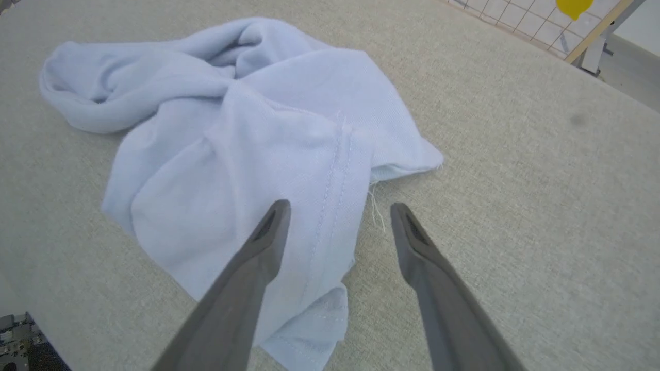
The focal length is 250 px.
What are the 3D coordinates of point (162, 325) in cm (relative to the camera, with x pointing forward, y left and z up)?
(17.0, 11.4, -9.6)

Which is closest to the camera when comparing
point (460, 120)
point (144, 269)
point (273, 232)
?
point (273, 232)

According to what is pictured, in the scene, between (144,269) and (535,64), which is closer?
(144,269)

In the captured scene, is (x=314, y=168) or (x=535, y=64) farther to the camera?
(x=535, y=64)

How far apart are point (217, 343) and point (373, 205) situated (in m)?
0.14

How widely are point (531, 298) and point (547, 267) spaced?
0.082ft

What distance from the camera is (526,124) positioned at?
208 millimetres

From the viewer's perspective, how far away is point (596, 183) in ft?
0.62

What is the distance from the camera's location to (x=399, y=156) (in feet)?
0.55

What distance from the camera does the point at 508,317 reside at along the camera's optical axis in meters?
0.16

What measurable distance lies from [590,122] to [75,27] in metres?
0.53

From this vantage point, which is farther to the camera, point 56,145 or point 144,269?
point 56,145

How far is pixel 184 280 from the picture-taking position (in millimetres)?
145

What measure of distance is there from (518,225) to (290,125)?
6.69 inches

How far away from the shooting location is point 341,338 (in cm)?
14.4

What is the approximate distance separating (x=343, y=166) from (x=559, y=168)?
0.18 meters

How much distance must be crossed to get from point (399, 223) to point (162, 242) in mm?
128

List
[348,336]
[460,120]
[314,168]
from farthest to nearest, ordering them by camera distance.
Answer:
[460,120] > [348,336] > [314,168]

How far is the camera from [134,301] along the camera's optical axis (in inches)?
6.95

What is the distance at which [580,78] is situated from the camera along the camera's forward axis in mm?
233

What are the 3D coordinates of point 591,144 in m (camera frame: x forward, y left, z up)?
(0.203, -0.218, 0.034)

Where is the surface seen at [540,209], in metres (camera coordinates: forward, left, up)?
(0.179, -0.152, -0.018)

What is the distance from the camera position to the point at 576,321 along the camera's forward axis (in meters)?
0.15
